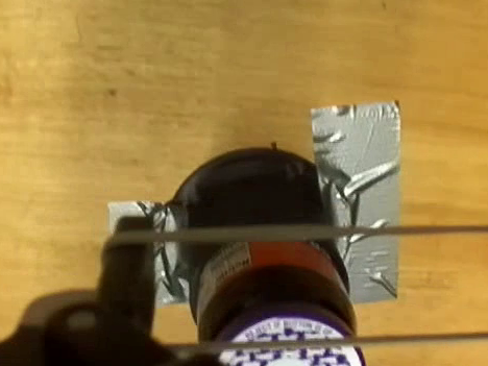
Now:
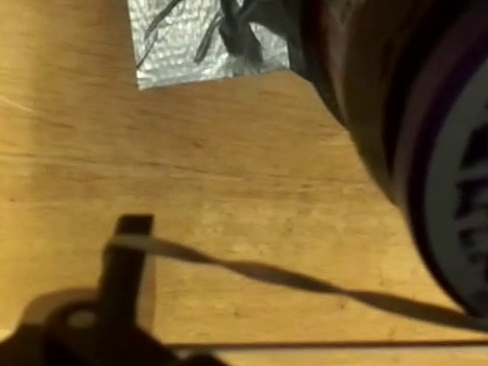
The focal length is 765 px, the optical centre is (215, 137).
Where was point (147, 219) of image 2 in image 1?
on the gripper
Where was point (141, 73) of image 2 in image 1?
hidden
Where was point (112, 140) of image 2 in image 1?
hidden
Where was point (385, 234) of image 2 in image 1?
out of view
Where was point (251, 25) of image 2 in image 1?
[179, 280]
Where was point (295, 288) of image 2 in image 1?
out of view
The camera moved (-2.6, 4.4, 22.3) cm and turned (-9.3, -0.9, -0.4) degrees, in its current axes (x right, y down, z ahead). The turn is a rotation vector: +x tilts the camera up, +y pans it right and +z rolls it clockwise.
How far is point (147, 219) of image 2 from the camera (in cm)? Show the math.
Same point in image 1: it moves with the camera, so can't triangulate
Depth: about 15.2 cm
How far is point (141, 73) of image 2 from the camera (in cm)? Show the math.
Same point in image 1: hidden, so can't triangulate
Depth: about 24.4 cm
